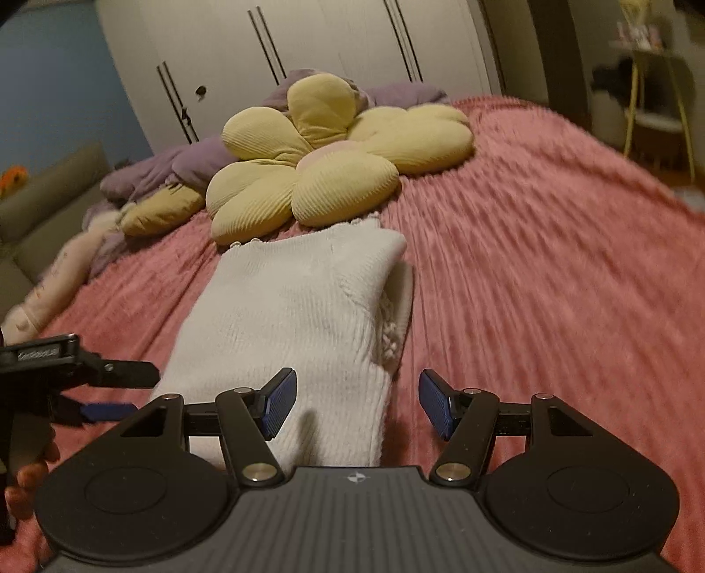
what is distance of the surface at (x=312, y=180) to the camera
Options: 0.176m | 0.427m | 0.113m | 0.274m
0.427m
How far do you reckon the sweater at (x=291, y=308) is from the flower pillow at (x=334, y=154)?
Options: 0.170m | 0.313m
0.313m
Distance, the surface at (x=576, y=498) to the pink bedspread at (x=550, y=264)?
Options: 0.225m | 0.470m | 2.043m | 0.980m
0.225m
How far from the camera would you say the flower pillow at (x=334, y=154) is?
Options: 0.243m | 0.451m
0.451m
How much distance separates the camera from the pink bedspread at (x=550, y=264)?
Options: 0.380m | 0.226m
0.226m
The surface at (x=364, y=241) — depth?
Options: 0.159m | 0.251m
0.251m
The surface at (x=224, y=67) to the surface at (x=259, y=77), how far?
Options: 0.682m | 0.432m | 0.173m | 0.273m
0.273m
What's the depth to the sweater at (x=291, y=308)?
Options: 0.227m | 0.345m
0.227m
